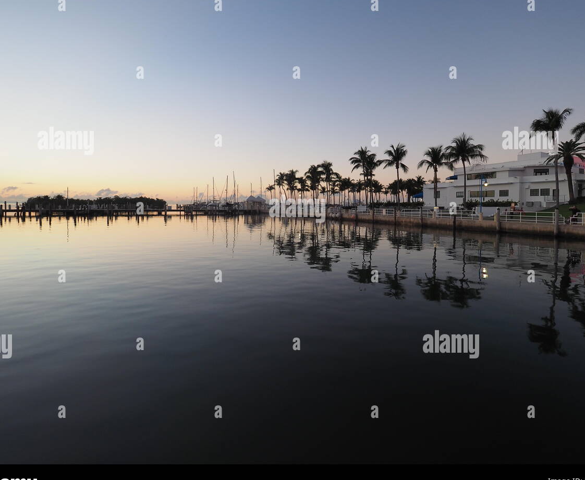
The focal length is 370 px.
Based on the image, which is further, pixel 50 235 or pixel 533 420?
pixel 50 235

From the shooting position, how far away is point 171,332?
10.2 metres

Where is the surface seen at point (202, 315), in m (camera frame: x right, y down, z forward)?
(-2.85, 2.40, 11.75)

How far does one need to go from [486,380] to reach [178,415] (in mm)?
5801

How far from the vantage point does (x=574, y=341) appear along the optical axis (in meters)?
9.27

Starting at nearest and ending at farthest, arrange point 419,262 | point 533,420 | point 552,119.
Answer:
point 533,420 → point 419,262 → point 552,119

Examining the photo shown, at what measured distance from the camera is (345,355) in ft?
28.1

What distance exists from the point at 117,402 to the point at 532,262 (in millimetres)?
23285

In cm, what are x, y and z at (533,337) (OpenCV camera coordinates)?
(627, 255, 956)

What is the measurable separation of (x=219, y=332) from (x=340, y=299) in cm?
529

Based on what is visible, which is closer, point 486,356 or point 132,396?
point 132,396

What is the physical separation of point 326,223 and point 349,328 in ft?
211

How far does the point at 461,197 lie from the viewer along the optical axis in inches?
3062

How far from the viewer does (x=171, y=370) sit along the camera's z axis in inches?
307

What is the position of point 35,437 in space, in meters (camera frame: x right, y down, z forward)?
(-3.84, 2.94, 5.59)

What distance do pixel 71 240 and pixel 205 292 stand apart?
2983cm

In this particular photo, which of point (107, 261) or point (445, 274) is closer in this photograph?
point (445, 274)

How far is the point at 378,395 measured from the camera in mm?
6715

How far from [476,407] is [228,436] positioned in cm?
414

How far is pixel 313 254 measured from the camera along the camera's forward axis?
1050 inches

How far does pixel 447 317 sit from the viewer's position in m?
11.4

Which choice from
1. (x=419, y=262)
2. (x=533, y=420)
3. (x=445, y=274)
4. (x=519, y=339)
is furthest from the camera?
(x=419, y=262)

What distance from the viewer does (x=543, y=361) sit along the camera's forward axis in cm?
807
